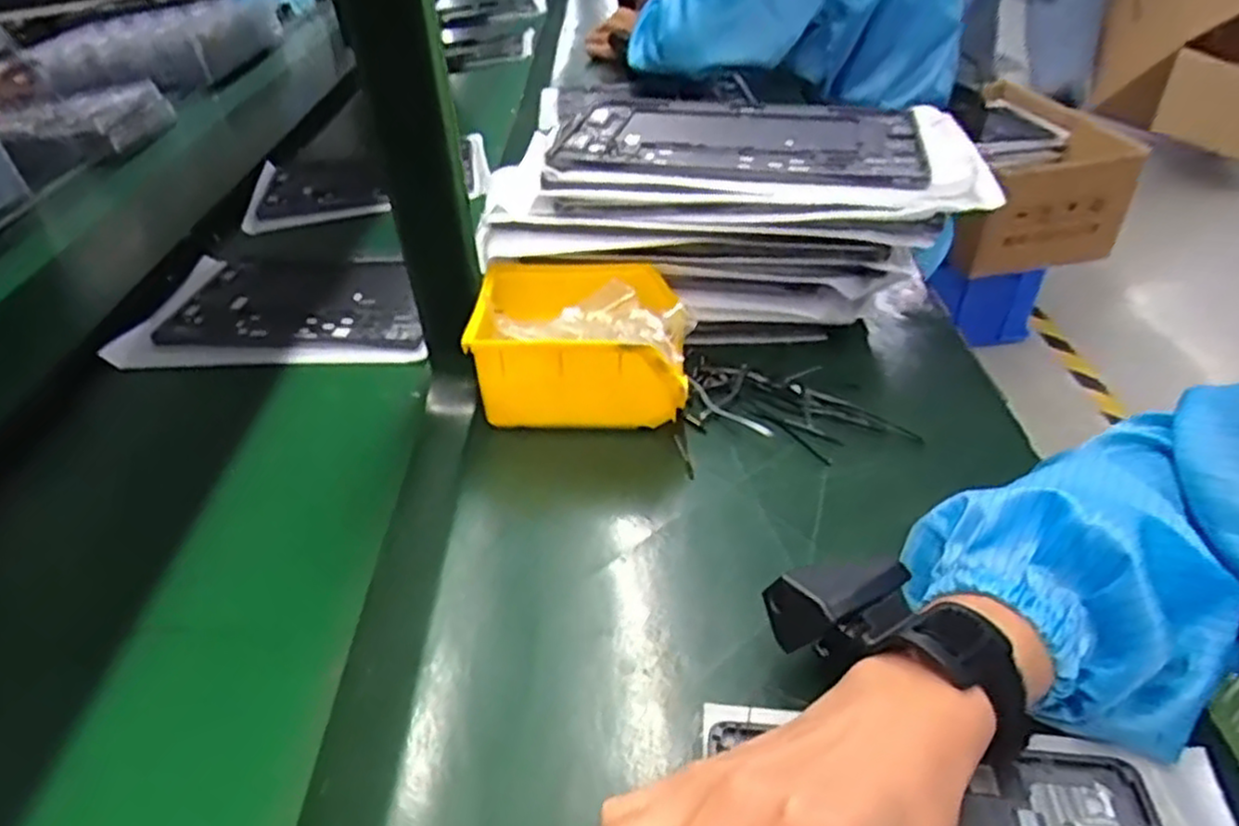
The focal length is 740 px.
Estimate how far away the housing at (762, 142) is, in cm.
58.4
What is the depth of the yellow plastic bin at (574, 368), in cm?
51.1
